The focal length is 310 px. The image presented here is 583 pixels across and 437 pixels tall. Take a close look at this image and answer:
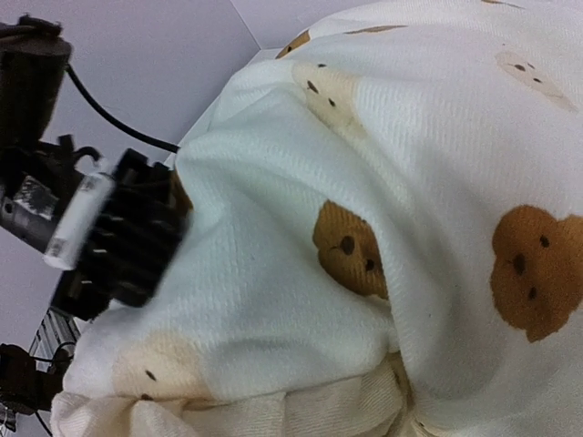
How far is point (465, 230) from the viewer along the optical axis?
0.081 m

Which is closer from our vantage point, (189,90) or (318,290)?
(318,290)

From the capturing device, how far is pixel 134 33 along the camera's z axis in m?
0.473

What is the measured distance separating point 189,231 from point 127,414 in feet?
0.197

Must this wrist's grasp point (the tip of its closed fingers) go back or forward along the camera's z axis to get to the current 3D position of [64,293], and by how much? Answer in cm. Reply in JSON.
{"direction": "forward", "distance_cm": 3.8}

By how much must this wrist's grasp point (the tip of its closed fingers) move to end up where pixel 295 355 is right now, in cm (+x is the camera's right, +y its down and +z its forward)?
(0.3, -1.6, -1.6)

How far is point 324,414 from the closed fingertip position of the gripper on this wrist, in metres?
0.029

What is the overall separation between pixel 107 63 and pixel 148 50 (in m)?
0.089

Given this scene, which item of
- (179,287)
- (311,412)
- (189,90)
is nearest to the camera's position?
(311,412)

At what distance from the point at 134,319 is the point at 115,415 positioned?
30 millimetres

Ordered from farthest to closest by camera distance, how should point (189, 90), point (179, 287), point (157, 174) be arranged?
point (189, 90)
point (157, 174)
point (179, 287)

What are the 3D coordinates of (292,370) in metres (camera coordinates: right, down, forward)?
(0.002, 0.039, 0.075)

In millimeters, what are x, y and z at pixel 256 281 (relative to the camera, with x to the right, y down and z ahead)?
(-8, 17, 82)

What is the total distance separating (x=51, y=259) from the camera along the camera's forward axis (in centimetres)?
8.5

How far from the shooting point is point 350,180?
0.090 metres

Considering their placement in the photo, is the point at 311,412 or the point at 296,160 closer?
the point at 311,412

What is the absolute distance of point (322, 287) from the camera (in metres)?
0.085

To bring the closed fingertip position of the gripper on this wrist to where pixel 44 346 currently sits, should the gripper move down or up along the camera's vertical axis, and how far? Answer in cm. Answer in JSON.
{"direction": "down", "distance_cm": 20.6}

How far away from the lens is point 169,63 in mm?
553

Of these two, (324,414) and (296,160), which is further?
(296,160)

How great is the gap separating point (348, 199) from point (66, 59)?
0.157 m

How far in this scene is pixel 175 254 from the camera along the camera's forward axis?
0.315ft

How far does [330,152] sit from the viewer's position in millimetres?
96

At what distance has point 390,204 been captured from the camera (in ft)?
0.290

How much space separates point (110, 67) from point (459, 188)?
1.953 ft

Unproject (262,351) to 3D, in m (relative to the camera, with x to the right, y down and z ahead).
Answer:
(-0.006, 0.034, 0.076)
